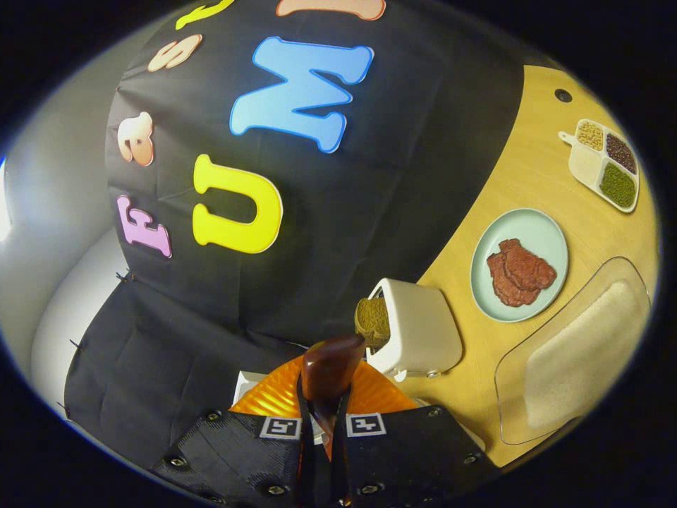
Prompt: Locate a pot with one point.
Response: no pot visible

Prompt: Find the wooden spoon and give the pixel.
Response: (329, 370)

